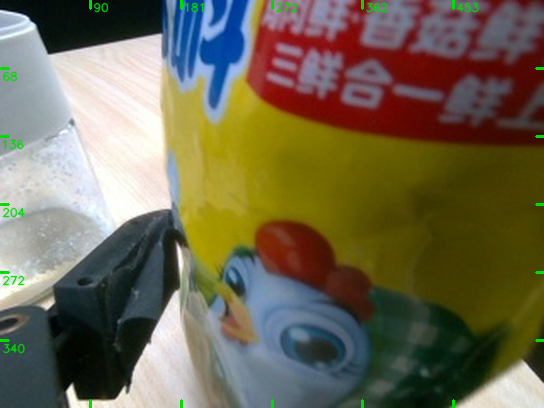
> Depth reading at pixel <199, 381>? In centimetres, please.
13.4 cm
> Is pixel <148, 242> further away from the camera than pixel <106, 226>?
nope
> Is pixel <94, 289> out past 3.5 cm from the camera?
yep
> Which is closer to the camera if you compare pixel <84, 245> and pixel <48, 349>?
pixel <48, 349>
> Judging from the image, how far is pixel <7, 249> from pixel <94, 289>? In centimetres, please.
11.7 cm
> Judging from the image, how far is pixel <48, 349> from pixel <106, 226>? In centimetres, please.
14.1 cm
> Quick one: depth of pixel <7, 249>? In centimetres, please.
15.1 cm
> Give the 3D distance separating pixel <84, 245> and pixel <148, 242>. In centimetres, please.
11.3 cm
